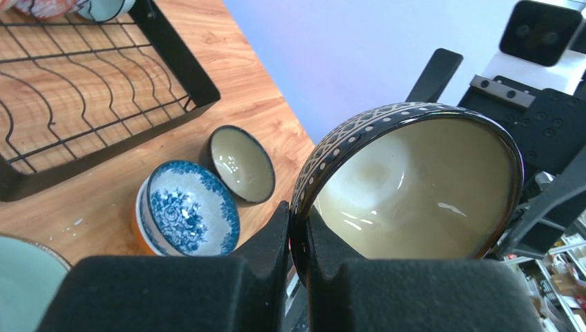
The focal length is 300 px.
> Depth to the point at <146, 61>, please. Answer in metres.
About 0.436 metres.
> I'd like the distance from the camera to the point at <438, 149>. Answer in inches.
About 5.8 inches.
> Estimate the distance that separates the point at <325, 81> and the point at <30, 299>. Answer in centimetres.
About 71.6 centimetres.
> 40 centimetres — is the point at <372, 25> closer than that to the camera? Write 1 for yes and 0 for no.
0
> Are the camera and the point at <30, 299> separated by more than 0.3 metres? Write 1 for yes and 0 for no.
0
